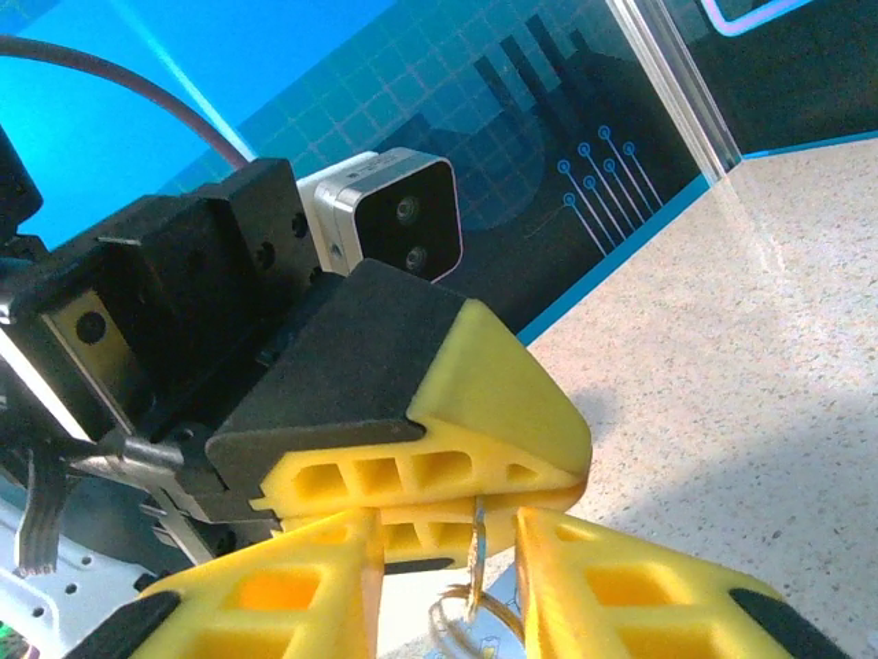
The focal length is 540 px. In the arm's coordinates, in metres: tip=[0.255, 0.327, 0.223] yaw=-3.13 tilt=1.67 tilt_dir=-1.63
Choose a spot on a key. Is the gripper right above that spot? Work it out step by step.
Key: at (476, 538)
Spot straight below the gripper: (448, 534)
Error right in the image ≈ -0.001 m
Error up in the image ≈ 0.009 m
Image right, in the arm's axes = (cos(yaw), sin(yaw)) = (cos(-3.13), sin(-3.13)) = (-1.000, -0.012)
Image up, in the arm's axes = (-sin(yaw), cos(yaw)) = (0.012, -1.000)
Move = error right · image right + error up · image up = -0.001 · (-1.000, -0.012) + 0.009 · (0.012, -1.000) = (0.001, -0.009) m
New position = tip + move = (0.255, 0.327) + (0.001, -0.009) = (0.256, 0.318) m
Length of the move = √(0.001² + (-0.009)²) = 0.009 m
Lined up (within 0.02 m)? 0.009 < 0.02, so yes
